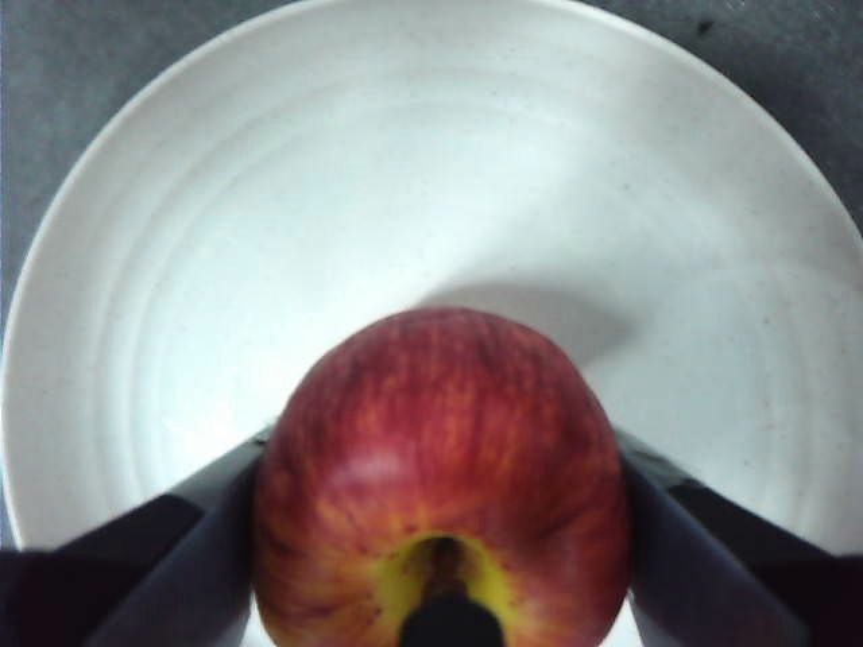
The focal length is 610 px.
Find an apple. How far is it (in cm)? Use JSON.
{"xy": [441, 458], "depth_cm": 8.3}
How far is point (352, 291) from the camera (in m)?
0.149
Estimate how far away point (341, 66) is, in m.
0.127
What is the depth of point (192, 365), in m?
0.153
